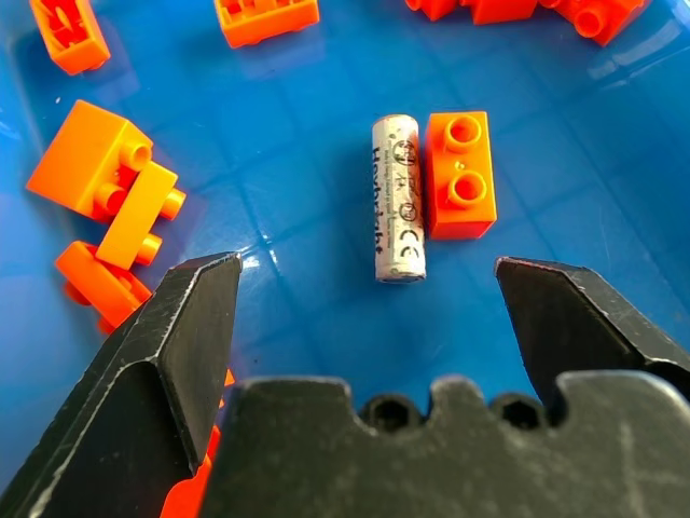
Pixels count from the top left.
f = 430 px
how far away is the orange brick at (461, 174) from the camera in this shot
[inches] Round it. 5 in.
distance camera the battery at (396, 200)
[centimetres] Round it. 12 cm.
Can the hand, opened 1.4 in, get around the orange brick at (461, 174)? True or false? True.
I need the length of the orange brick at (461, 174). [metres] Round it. 0.04 m.
